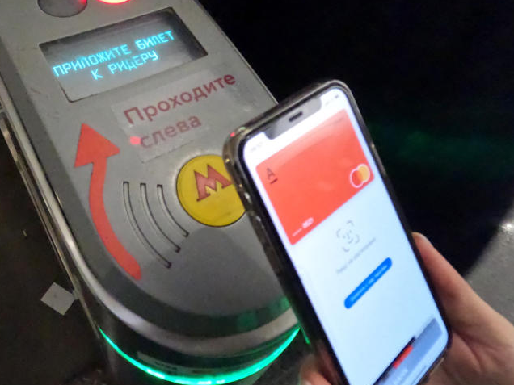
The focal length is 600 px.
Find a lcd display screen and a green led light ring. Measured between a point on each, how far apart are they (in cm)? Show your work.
Lcd display screen: at (120, 52), depth ≈ 61.7 cm
Green led light ring: at (207, 378), depth ≈ 60.7 cm
Gap across the image ≈ 34.3 cm
Depth gap = 61.7 − 60.7 = 1.0 cm
Distance = √(gap across the image² + depth gap²) = √(34.3² + 1.0²) = 34.3 cm
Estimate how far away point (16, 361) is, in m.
0.902
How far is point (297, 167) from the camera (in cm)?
50.9
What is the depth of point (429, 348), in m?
0.610
